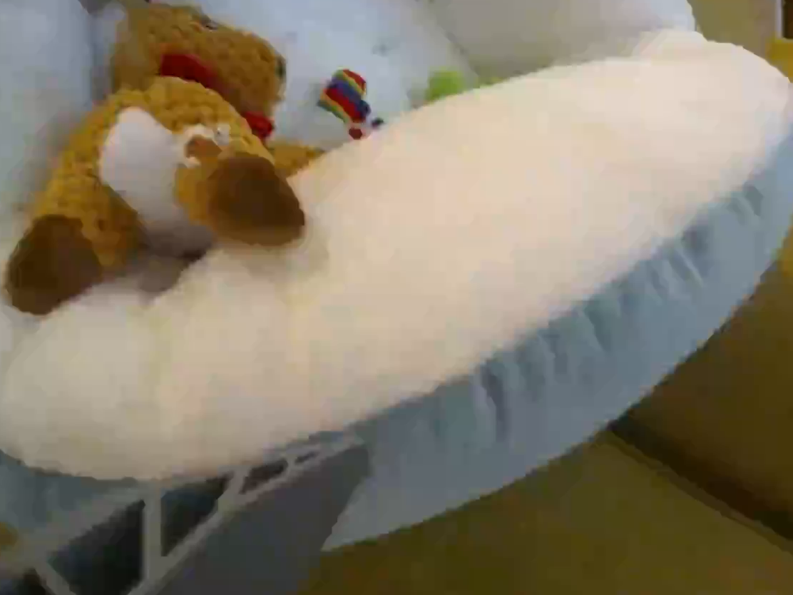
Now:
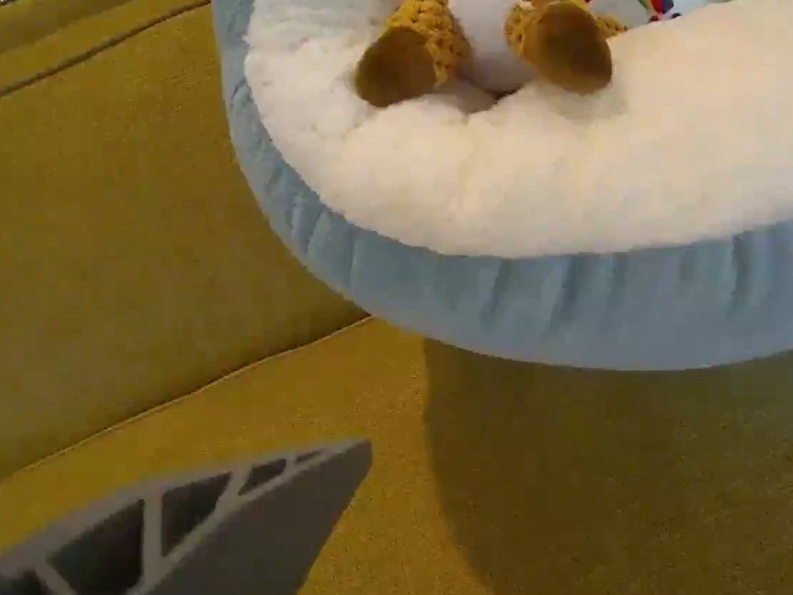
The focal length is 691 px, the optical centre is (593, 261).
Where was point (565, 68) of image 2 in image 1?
[249, 225]
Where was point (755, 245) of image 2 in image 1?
[504, 369]
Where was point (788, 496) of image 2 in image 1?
[612, 590]
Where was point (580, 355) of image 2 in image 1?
[348, 538]
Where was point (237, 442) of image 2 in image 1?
out of view
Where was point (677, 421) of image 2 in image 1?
[481, 547]
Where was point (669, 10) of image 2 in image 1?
[368, 117]
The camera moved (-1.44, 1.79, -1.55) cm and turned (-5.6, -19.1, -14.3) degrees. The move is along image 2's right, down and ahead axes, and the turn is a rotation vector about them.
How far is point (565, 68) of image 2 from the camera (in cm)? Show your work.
Same point in image 1: (249, 225)
Lens distortion: too large to triangulate
Depth by eye ≈ 22.9 cm
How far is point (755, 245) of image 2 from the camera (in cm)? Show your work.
Same point in image 1: (504, 369)
Lens distortion: small
With the camera's turn undone = (504, 369) rotated by (5.6, 19.1, 14.3) degrees = (719, 305)
Parallax in y = 305 - 245 = 60 px
Pixels from centre = 305 - 261 = 44 px
Depth = (focal length × move down - pixels from centre × move ahead) / parallax = (691 × 1.79 - 44 × (-1.55)) / 60 = (1236.89 - (-68.2)) / 60 = 1305.09 / 60 = 21.8 cm
